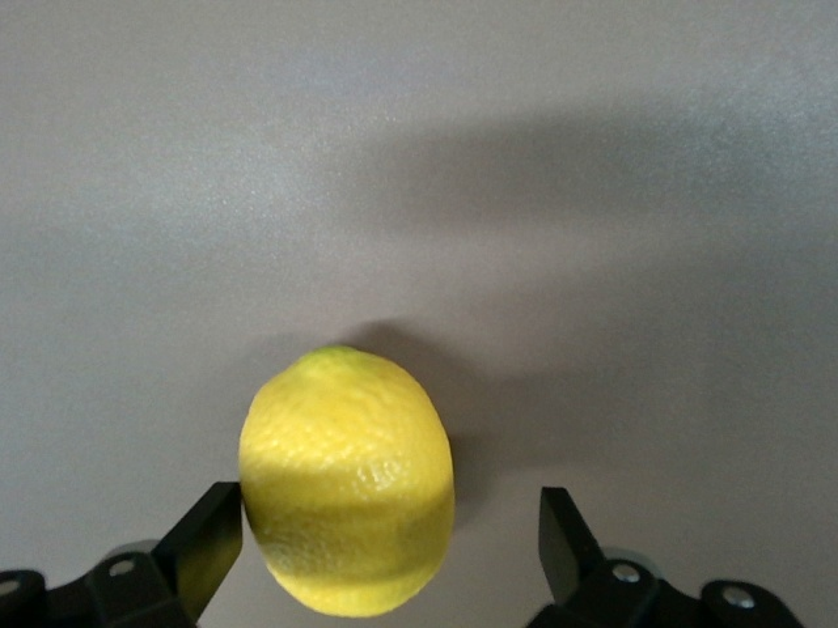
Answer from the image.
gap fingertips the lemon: 4.1 centimeters
